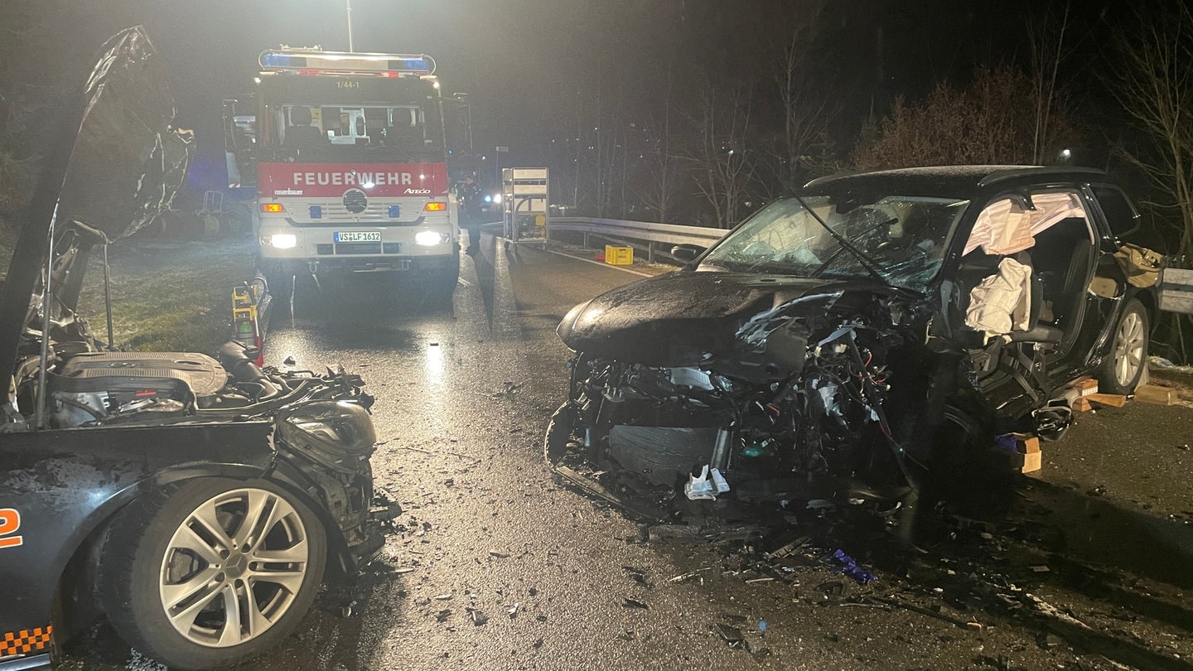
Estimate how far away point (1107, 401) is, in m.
5.902
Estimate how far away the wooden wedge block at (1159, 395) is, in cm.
615.2
